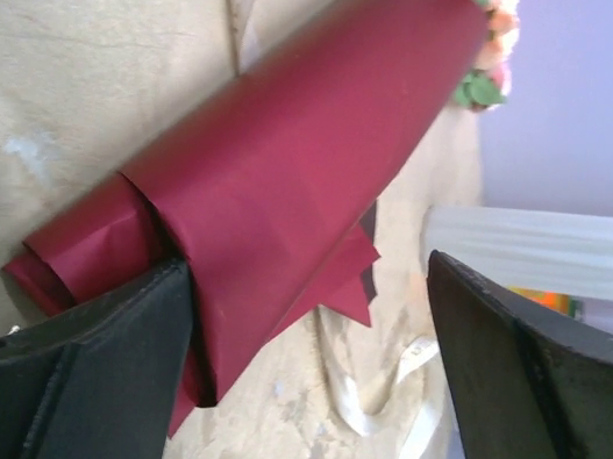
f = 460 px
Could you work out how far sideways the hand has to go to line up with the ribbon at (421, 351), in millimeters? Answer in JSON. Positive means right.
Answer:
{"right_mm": 120}
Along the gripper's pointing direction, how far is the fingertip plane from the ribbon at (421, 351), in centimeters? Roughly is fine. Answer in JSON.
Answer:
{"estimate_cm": 12}
